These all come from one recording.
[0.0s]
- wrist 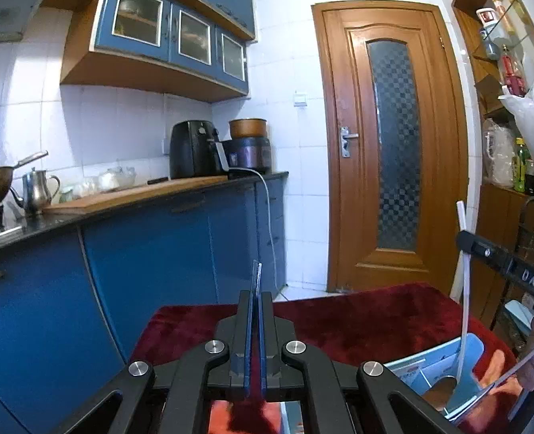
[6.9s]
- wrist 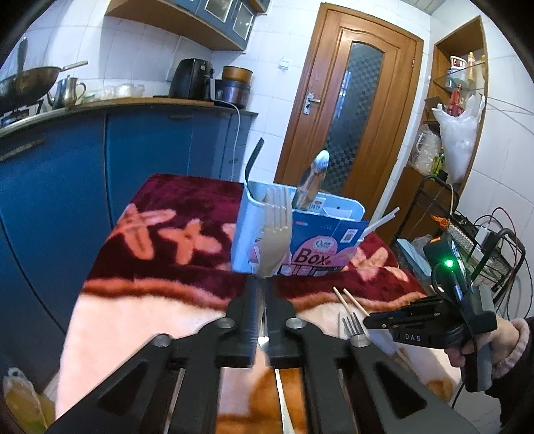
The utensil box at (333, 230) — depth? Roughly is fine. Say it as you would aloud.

Two hundred forty-nine millimetres

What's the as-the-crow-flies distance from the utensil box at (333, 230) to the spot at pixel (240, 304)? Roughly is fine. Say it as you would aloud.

One hundred eighty-eight millimetres

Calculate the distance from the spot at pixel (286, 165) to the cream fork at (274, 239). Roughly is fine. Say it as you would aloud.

One thousand five hundred thirty-one millimetres

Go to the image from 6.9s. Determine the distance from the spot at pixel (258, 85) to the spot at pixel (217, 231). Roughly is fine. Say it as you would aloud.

One thousand four hundred eighty-two millimetres

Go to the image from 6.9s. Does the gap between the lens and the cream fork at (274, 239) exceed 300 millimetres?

No

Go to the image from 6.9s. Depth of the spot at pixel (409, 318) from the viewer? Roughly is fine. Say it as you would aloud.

One hundred seventy-four millimetres

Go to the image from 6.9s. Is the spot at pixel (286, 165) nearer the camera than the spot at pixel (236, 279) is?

No

